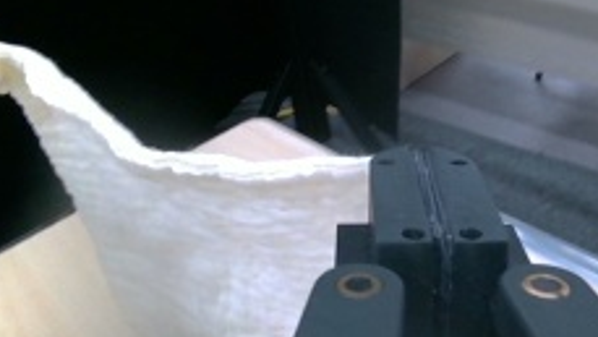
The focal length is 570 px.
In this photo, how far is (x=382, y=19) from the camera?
130.9cm

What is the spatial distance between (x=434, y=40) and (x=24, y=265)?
1.498 metres

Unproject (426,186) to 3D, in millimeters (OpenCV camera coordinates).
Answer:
(23, 3, 97)

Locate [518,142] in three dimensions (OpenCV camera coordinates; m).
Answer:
(0.689, -0.082, 1.708)

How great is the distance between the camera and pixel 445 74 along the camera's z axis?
2.144 meters

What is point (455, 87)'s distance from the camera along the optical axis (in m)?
2.046

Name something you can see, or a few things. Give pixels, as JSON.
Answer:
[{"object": "cloth", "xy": [194, 225]}]

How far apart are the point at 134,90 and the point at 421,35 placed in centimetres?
114.0

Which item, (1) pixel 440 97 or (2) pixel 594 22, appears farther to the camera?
(1) pixel 440 97

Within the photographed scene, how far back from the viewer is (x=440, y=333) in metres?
0.081

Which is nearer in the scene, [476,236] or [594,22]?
[476,236]

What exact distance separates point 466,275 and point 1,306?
54.8cm

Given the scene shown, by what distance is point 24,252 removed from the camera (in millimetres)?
592

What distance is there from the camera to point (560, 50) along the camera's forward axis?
4.849 feet

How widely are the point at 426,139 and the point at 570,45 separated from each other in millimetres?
535

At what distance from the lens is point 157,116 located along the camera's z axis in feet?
3.294

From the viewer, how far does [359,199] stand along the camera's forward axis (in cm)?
17.4

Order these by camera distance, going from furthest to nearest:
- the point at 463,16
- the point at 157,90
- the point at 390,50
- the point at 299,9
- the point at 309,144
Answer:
the point at 463,16 → the point at 390,50 → the point at 299,9 → the point at 157,90 → the point at 309,144
